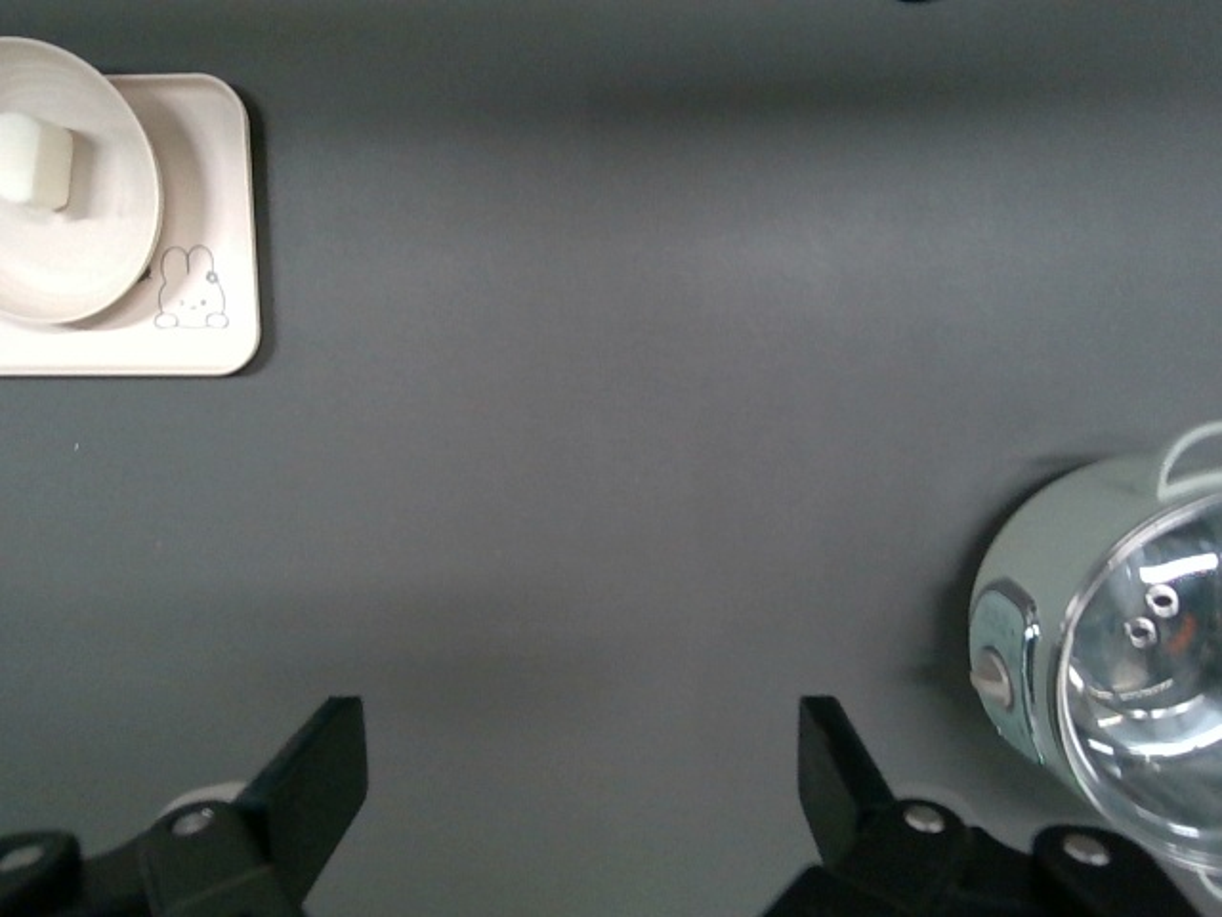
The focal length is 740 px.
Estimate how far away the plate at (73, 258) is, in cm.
53.3
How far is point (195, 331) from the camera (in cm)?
57.2
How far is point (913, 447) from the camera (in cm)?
56.1
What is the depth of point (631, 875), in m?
0.617
